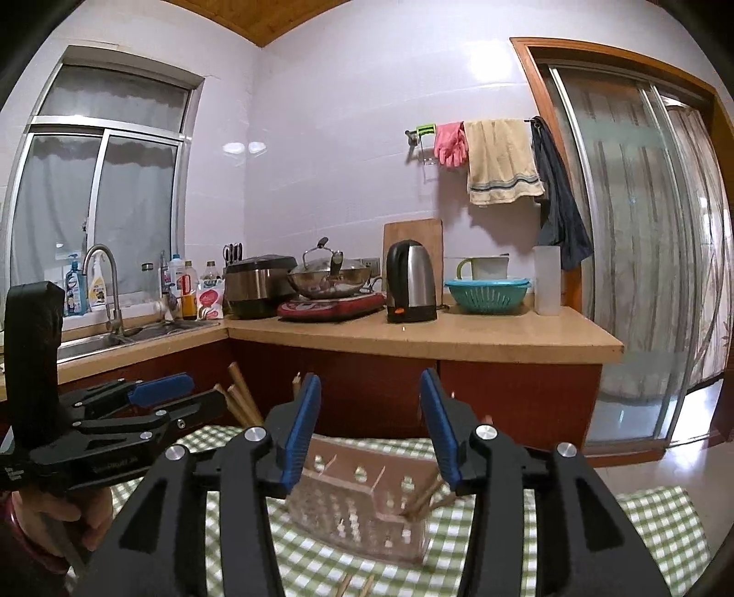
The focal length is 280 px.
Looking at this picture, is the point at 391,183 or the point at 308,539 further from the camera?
the point at 391,183

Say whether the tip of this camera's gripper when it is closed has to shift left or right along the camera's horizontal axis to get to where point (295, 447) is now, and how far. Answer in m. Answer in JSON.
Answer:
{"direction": "left", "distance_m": 0.024}

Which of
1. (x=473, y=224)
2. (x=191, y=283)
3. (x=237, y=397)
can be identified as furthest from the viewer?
(x=191, y=283)

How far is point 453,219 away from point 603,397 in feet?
3.964

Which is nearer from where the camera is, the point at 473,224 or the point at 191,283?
the point at 473,224

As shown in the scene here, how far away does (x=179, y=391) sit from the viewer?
0.185m

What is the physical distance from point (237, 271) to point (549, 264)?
1.096 metres

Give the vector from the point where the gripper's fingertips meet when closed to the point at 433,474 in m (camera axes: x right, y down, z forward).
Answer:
(0.065, 0.133, 0.121)

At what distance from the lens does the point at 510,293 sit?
0.766 m

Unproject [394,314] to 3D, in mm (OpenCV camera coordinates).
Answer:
(71, 12, 798)

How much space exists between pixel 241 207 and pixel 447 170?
1261 millimetres

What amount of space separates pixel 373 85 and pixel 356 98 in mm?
119

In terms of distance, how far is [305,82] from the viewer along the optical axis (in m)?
1.298

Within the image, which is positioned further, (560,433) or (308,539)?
(560,433)

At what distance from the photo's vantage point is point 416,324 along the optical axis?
29.92 inches

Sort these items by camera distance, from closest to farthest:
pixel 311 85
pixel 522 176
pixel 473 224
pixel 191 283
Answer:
pixel 522 176
pixel 473 224
pixel 191 283
pixel 311 85

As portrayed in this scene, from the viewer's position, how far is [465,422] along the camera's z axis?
8.6 centimetres

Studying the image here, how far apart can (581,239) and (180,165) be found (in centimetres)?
202.8

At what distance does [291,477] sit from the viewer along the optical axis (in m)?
0.068

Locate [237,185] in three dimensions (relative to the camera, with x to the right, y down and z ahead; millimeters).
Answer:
(-841, -797, 1535)

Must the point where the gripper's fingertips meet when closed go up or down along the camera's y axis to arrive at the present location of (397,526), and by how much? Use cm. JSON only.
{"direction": "down", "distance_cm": 18.1}

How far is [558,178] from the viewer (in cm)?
76.4

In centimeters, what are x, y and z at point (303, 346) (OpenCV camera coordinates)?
(-17.8, 9.8, 74.1)

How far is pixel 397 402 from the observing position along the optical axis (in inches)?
25.71

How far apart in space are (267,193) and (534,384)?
1.632m

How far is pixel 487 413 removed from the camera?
555 mm

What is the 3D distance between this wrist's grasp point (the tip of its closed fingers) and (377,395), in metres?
0.573
